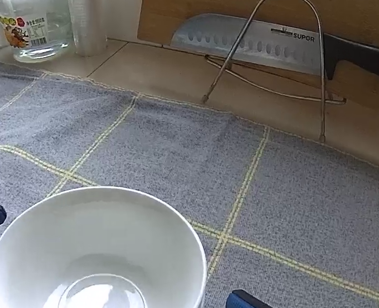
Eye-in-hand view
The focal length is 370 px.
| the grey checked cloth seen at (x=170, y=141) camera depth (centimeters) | 38.4 |
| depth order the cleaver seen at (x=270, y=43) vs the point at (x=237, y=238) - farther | cleaver seen at (x=270, y=43) |
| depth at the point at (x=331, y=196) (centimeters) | 34.6 |
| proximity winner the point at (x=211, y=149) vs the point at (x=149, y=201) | point at (x=149, y=201) |
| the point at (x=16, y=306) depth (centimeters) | 16.4 |
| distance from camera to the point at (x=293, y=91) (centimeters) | 47.5 |
